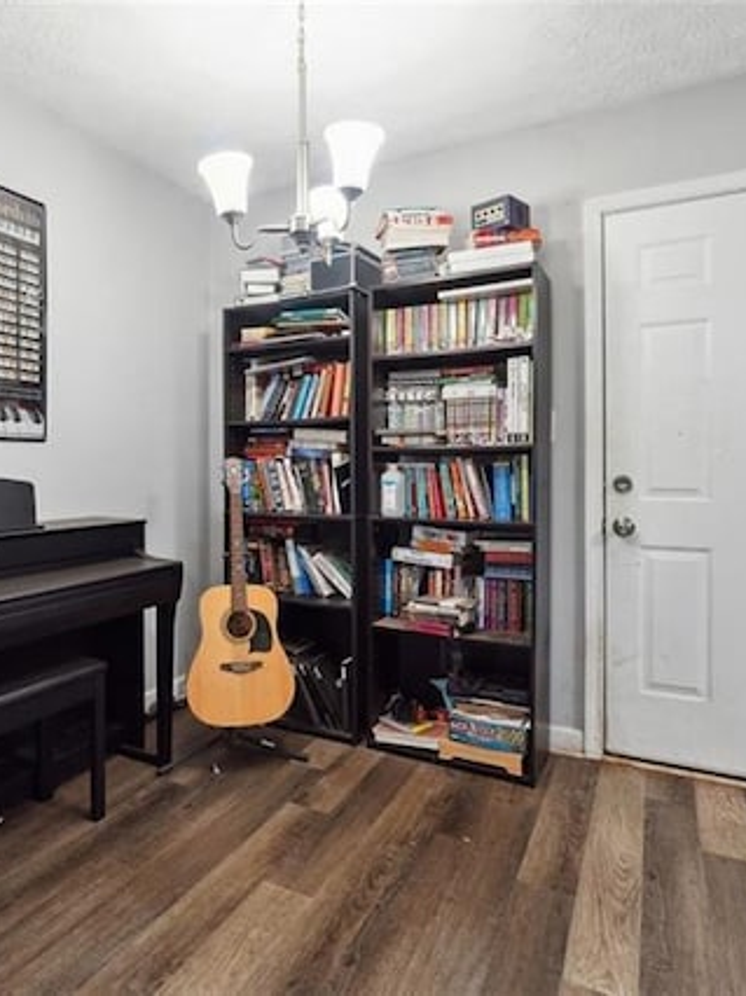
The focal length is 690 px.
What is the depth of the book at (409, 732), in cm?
260.7
